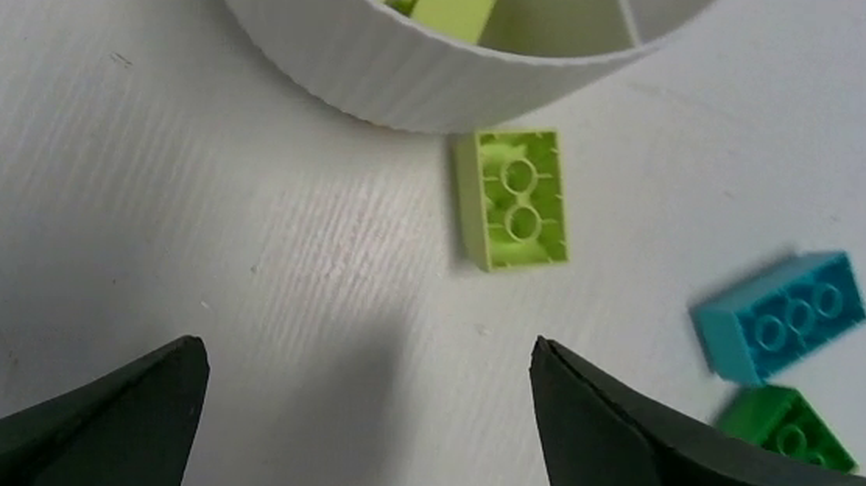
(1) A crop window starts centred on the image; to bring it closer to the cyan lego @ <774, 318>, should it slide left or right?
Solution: Right
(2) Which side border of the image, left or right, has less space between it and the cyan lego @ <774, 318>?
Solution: Right
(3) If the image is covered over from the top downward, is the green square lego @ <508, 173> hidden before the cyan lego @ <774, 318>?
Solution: Yes
